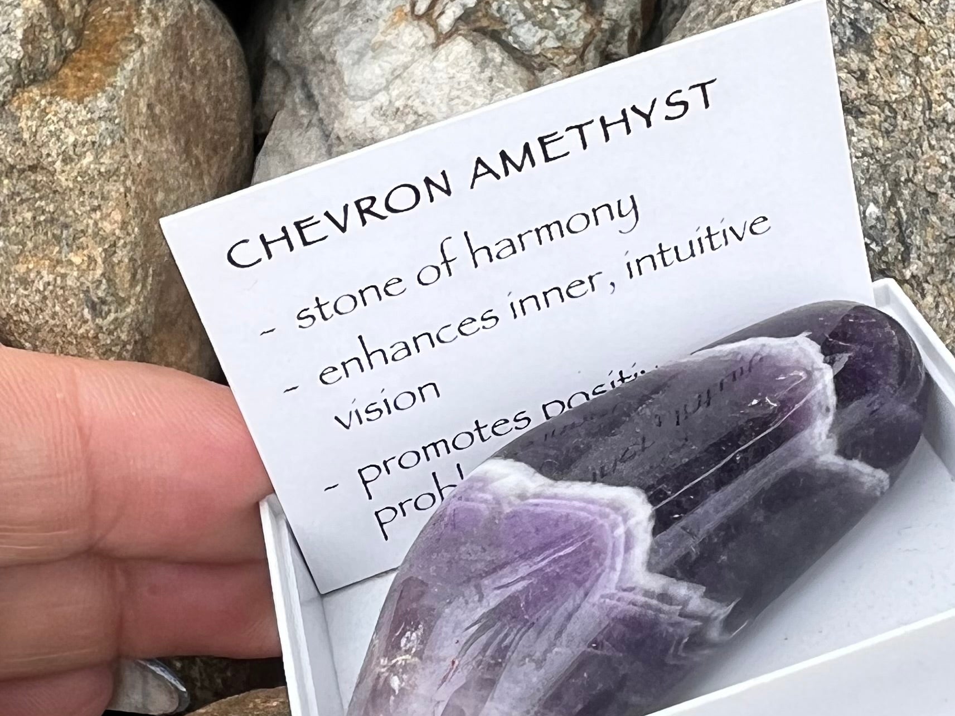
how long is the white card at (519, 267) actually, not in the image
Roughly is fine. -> ~0.05 m
